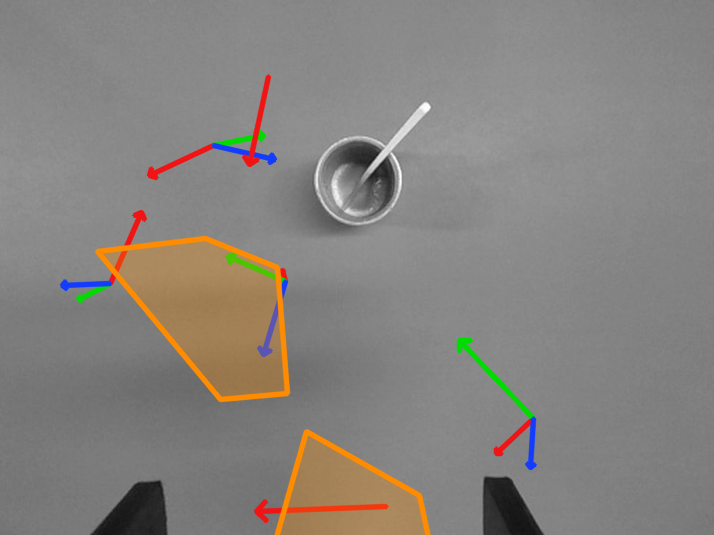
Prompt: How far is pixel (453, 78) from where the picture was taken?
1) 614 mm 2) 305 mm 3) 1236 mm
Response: 1

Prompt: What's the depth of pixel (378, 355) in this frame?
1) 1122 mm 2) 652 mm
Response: 2

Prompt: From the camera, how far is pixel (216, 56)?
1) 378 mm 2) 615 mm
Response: 2

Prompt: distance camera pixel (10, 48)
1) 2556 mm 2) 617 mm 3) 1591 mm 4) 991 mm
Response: 2

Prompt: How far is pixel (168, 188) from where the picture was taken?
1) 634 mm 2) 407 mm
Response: 1

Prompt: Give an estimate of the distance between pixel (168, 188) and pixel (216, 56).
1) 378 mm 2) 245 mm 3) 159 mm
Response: 3

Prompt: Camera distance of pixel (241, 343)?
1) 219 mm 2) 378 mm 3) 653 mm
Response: 3

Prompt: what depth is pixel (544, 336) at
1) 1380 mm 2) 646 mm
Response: 2

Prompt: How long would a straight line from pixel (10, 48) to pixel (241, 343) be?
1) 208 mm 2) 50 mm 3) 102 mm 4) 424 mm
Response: 4

